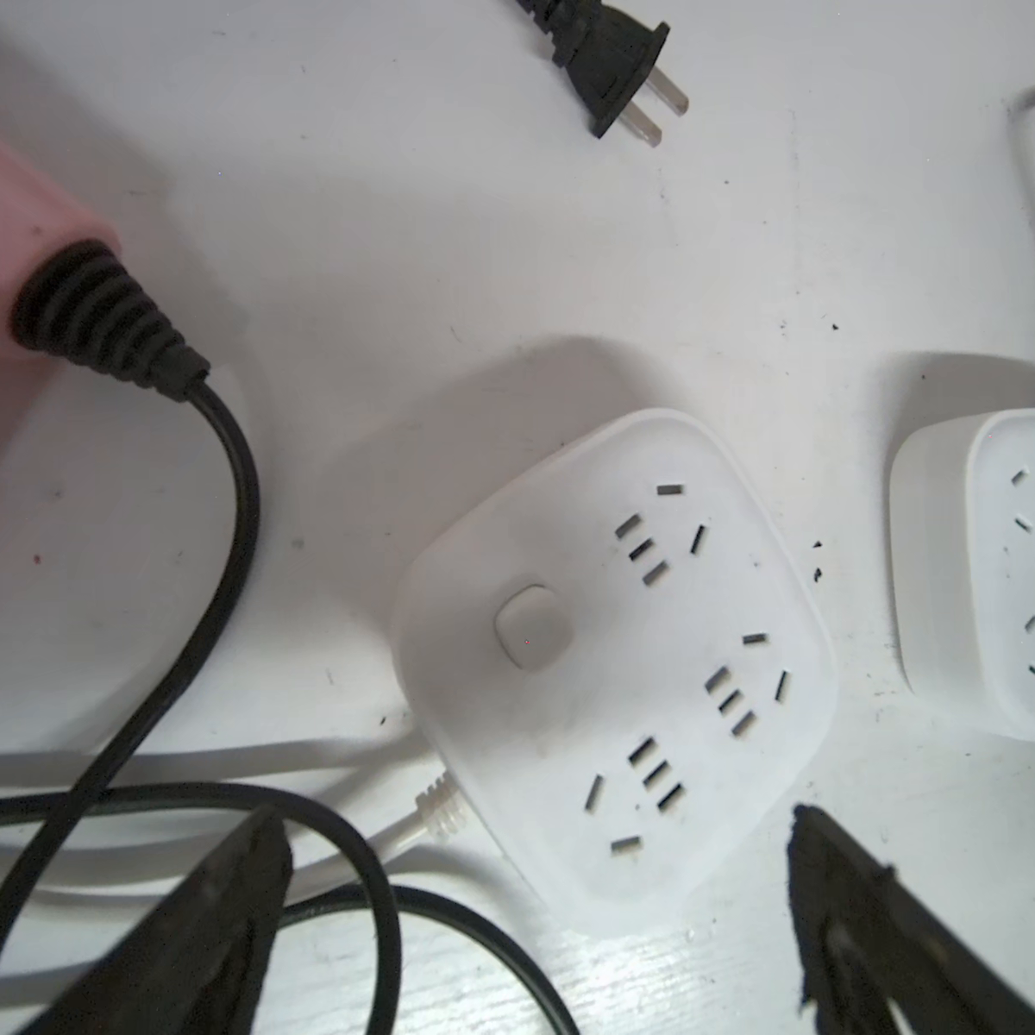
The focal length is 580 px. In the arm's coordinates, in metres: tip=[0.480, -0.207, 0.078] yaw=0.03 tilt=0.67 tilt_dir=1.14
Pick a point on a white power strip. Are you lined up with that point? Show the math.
White power strip: at (614, 641)
Spot straight below the gripper: (485, 777)
Error right in the picture ≈ 0.030 m
Error up in the picture ≈ 0.025 m
Picture right, in the arm's axes = (cos(yaw), sin(yaw)) = (cos(0.03), sin(0.03)) = (1.000, 0.030)
Picture up, in the arm's axes = (-sin(yaw), cos(yaw)) = (-0.030, 1.000)
Move = error right × picture right + error up × picture up = 0.030 × (1.000, 0.030) + 0.025 × (-0.030, 1.000) = (0.029, 0.026) m
Goal = tip + move = (0.480, -0.207) + (0.029, 0.026) = (0.509, -0.181) m
Length of the move = √(0.029² + 0.026²) = 0.039 m
Lined up (within 0.02 m)? 0.039 ≥ 0.02, so no
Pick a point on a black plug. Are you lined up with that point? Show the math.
Black plug: at (608, 48)
Spot straight below the gripper: (485, 777)
Error right in the picture ≈ 0.034 m
Error up in the picture ≈ 0.173 m
Picture right, in the arm's axes = (cos(yaw), sin(yaw)) = (cos(0.03), sin(0.03)) = (1.000, 0.030)
Picture up, in the arm's axes = (-sin(yaw), cos(yaw)) = (-0.030, 1.000)
Move = error right × picture right + error up × picture up = 0.034 × (1.000, 0.030) + 0.173 × (-0.030, 1.000) = (0.029, 0.174) m
Goal = tip + move = (0.480, -0.207) + (0.029, 0.174) = (0.509, -0.033) m
Length of the move = √(0.029² + 0.174²) = 0.176 m
Lined up (within 0.02 m)? 0.176 ≥ 0.02, so no
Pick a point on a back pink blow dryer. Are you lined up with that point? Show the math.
Back pink blow dryer: at (33, 253)
Spot straight below the gripper: (485, 777)
Error right in the picture ≈ -0.086 m
Error up in the picture ≈ 0.095 m
Picture right, in the arm's axes = (cos(yaw), sin(yaw)) = (cos(0.03), sin(0.03)) = (1.000, 0.030)
Picture up, in the arm's axes = (-sin(yaw), cos(yaw)) = (-0.030, 1.000)
Move = error right × picture right + error up × picture up = -0.086 × (1.000, 0.030) + 0.095 × (-0.030, 1.000) = (-0.089, 0.092) m
Goal = tip + move = (0.480, -0.207) + (-0.089, 0.092) = (0.391, -0.115) m
Length of the move = √((-0.089)² + 0.092²) = 0.128 m
Lined up (within 0.02 m)? 0.128 ≥ 0.02, so no
